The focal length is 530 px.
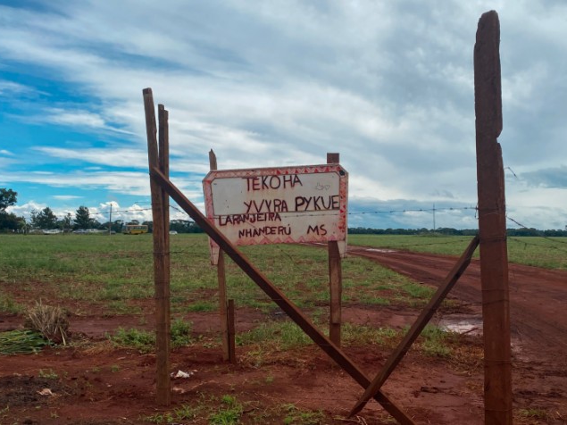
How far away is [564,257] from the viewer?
92.4 ft

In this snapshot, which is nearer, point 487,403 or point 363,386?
point 487,403

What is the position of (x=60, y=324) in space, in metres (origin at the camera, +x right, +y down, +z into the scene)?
(-3.12, 1.57, 7.47)

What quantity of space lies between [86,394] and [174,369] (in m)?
1.20

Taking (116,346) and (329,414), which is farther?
(116,346)

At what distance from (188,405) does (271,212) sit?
206 cm

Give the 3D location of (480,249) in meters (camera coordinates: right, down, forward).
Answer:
(1.30, 0.24, 3.48)

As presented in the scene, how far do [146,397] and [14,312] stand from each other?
6.57 m

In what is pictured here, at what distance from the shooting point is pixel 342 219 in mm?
5720

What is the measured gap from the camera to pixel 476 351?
7.35 meters

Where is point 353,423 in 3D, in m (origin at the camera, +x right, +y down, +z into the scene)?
(0.60, 1.82, 4.55)

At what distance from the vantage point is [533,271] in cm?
2005

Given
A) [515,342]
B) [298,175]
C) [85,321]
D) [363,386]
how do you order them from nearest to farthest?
[363,386], [298,175], [515,342], [85,321]

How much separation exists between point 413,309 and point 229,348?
6163mm

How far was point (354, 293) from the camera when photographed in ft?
45.9

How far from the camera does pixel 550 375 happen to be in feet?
20.5

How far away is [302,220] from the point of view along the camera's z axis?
5650 mm

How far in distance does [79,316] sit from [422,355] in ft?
21.9

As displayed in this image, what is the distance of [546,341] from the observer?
26.8 feet

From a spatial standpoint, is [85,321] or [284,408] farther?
[85,321]

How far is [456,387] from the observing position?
5737mm

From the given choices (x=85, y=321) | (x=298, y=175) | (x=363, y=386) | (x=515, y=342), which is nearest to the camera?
(x=363, y=386)

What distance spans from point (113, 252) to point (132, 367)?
26822 mm
